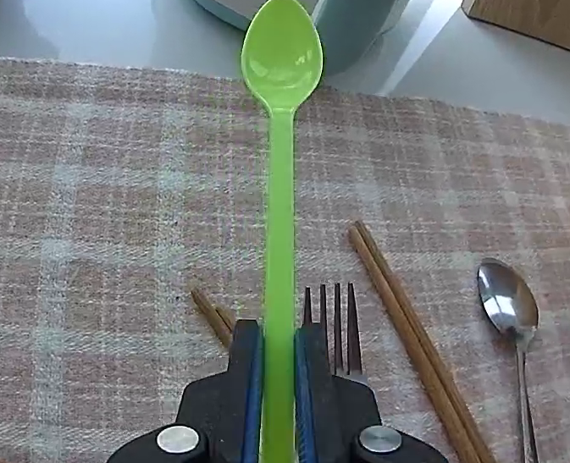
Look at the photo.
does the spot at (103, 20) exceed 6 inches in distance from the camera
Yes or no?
yes

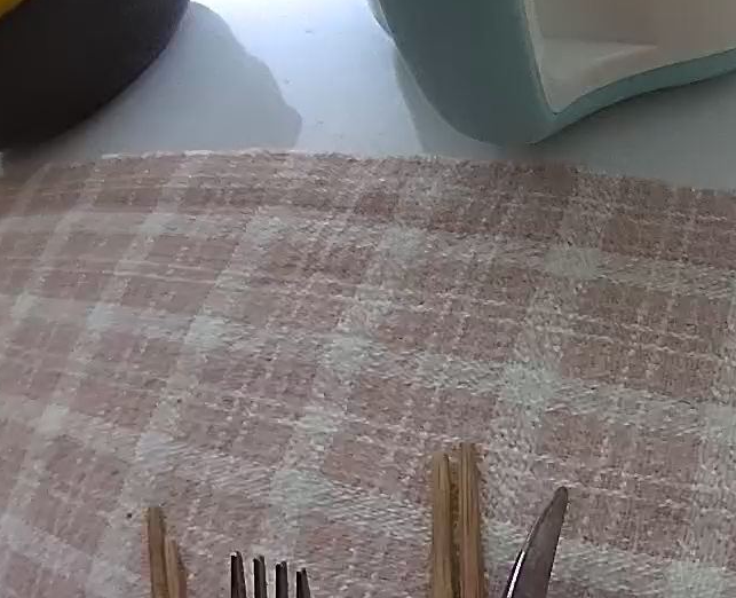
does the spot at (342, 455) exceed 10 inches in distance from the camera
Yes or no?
no

